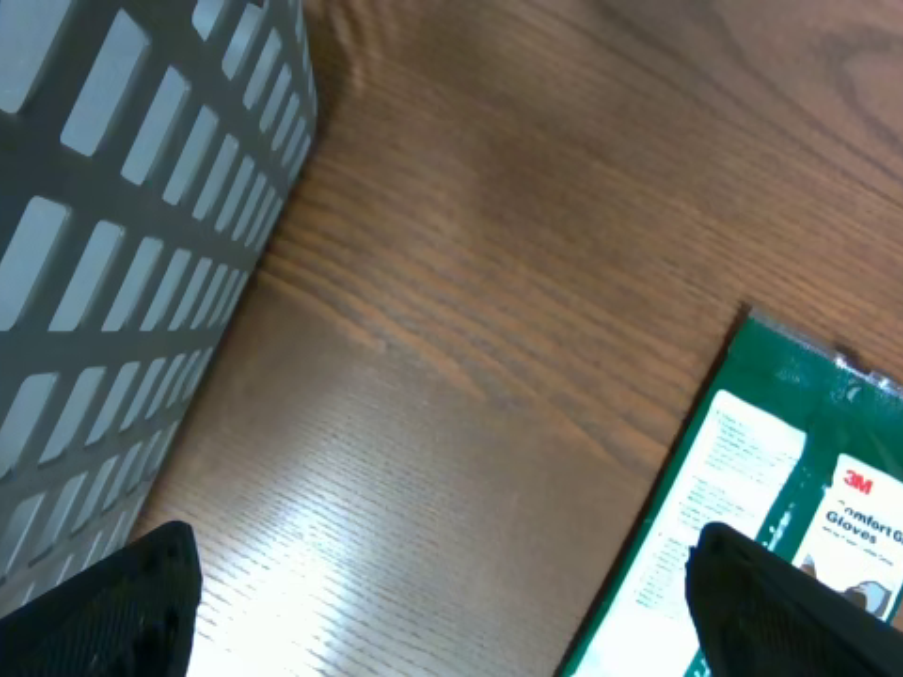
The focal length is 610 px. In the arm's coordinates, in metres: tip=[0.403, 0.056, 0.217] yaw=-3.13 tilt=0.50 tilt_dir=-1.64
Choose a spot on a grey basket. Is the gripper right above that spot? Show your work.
Grey basket: at (76, 132)
Going straight down, the gripper lands at: (423, 421)
Offset right in the picture ~ -0.066 m
Offset up in the picture ~ 0.072 m
Picture right, in the arm's axes = (cos(yaw), sin(yaw)) = (cos(-3.13), sin(-3.13)) = (-1.000, -0.012)
Picture up, in the arm's axes = (-sin(yaw), cos(yaw)) = (0.012, -1.000)
Move = offset right * picture right + offset up * picture up = -0.066 * (-1.000, -0.012) + 0.072 * (0.012, -1.000) = (0.067, -0.071) m
New position = tip + move = (0.403, 0.056) + (0.067, -0.071) = (0.470, -0.015) m
Length of the move = sqrt(0.067**2 + (-0.071)**2) = 0.098 m
Lined up (within 0.02 m)? 0.098 >= 0.02, so no
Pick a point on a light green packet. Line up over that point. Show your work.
Light green packet: at (821, 459)
Going straight down, the gripper lands at: (423, 421)
Offset right in the picture ~ 0.205 m
Offset up in the picture ~ -0.017 m
Picture right, in the arm's axes = (cos(yaw), sin(yaw)) = (cos(-3.13), sin(-3.13)) = (-1.000, -0.012)
Picture up, in the arm's axes = (-sin(yaw), cos(yaw)) = (0.012, -1.000)
Move = offset right * picture right + offset up * picture up = 0.205 * (-1.000, -0.012) + (-0.017) * (0.012, -1.000) = (-0.205, 0.015) m
New position = tip + move = (0.403, 0.056) + (-0.205, 0.015) = (0.198, 0.071) m
Length of the move = sqrt((-0.205)**2 + 0.015**2) = 0.206 m
Already lined up (within 0.02 m)? 0.206 >= 0.02, so no
